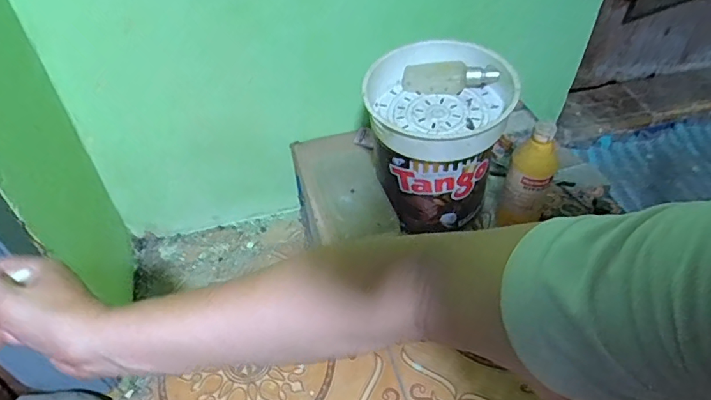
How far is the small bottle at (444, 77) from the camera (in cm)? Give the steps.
Edges: (402, 77), (499, 77)
Actual size ≈ 11.7 cm
Size in pixels = 499 - 402 = 97 px
Focal length ≈ 510 px
Depth = focal length · actual size / size in pixels = 510 · 11.7 / 97 = 61.5 cm
